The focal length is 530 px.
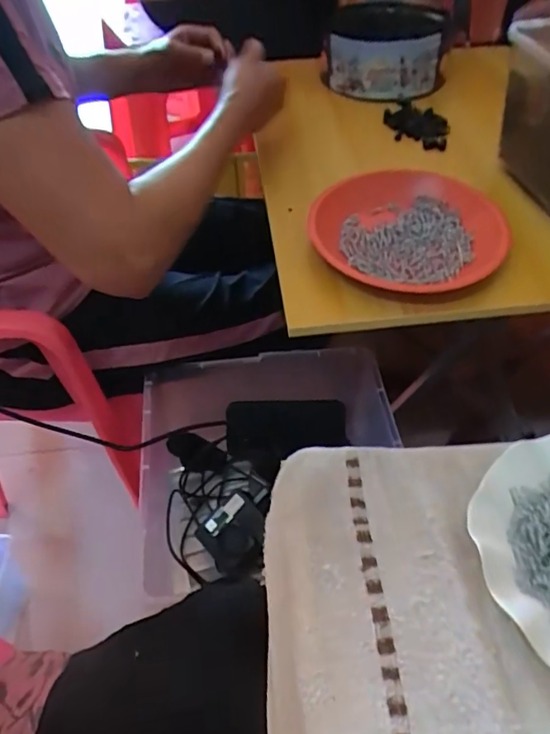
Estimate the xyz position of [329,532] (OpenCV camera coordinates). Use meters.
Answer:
(0.040, 0.120, 0.387)

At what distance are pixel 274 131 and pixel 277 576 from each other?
1.870 ft

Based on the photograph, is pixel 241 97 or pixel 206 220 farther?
pixel 206 220

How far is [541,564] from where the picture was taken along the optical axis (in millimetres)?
359

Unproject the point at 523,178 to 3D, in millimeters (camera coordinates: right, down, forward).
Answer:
(279, -212, 599)

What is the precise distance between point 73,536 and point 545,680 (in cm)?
88.0

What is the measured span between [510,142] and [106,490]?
87.4 centimetres

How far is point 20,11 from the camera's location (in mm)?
406

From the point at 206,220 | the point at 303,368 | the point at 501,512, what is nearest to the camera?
the point at 501,512

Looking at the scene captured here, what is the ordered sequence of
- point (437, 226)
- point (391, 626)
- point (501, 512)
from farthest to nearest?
point (437, 226), point (501, 512), point (391, 626)

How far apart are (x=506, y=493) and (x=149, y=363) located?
1.486 feet

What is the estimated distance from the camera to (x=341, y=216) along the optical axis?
0.589m

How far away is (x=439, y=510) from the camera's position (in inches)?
15.40

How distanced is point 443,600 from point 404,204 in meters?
0.409

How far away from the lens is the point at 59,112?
418 millimetres

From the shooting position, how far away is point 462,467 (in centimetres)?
41.6

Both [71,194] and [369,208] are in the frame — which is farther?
[369,208]

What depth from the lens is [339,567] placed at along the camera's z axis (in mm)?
372

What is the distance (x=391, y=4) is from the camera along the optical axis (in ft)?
2.816

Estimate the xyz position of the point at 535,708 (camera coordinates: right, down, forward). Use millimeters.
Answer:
(155, 203, 316)

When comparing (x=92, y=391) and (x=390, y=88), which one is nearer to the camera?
(x=92, y=391)

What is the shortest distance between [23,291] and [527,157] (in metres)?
0.570

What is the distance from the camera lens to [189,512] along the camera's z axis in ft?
2.330
